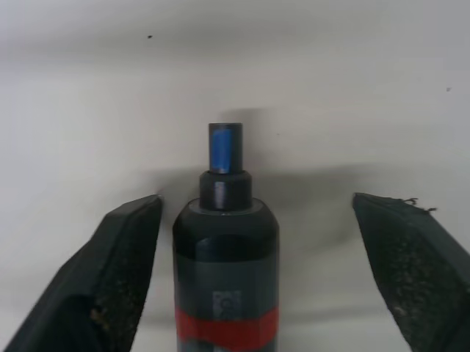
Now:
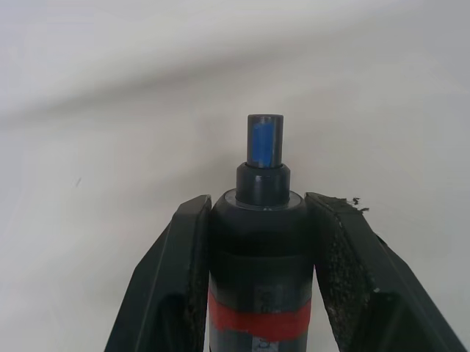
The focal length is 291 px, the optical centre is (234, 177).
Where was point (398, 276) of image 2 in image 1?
on the gripper
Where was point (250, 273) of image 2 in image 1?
moved
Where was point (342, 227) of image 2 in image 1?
on the gripper
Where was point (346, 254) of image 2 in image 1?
on the gripper
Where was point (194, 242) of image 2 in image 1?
on the gripper
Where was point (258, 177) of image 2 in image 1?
moved
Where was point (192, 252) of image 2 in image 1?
on the gripper
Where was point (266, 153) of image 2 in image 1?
moved
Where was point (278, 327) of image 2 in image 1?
on the gripper
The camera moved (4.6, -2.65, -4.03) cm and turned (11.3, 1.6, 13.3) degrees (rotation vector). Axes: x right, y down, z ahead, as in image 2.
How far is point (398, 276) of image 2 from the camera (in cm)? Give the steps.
In image 1: it moves with the camera, so can't triangulate
Estimated depth ≈ 6.0 cm
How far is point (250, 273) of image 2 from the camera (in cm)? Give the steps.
In image 1: it moved, so can't triangulate
Estimated depth ≈ 8.1 cm
